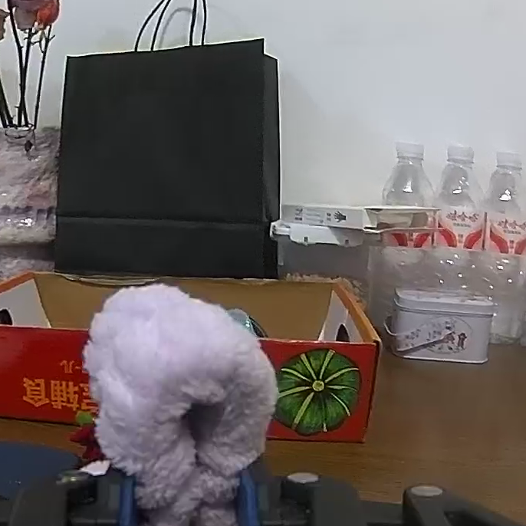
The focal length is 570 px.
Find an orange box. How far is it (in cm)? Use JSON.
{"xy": [1, 351], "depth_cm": 38.0}
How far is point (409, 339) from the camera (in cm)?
54.8
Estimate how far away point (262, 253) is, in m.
0.600
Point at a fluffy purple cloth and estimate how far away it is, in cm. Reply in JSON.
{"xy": [184, 386], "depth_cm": 10.5}
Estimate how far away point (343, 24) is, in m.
0.622
